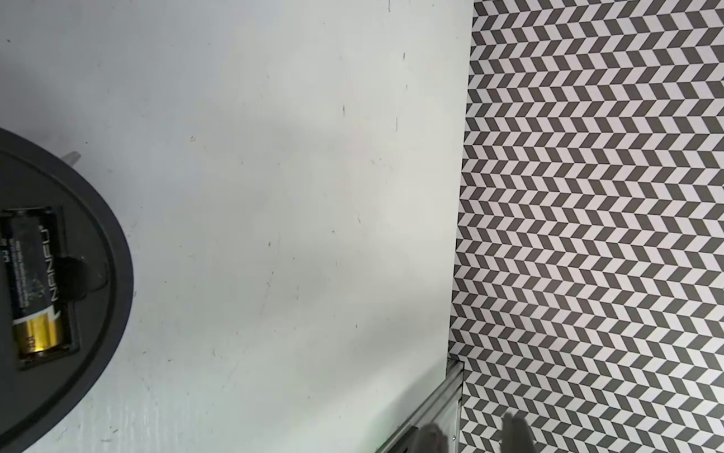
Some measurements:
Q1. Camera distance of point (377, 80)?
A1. The image puts point (377, 80) at a depth of 44.6cm.

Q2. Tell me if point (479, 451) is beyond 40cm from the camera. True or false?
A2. True

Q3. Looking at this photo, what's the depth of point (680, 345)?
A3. The camera is separated from point (680, 345) by 52.6cm.

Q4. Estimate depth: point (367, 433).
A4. Point (367, 433) lies at roughly 50.5cm from the camera.

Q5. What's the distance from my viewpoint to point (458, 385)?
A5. From the viewpoint of this photo, point (458, 385) is 74.2cm away.

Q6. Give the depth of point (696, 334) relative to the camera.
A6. Point (696, 334) sits 51.2cm from the camera.

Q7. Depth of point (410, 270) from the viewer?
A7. Point (410, 270) sits 57.4cm from the camera.

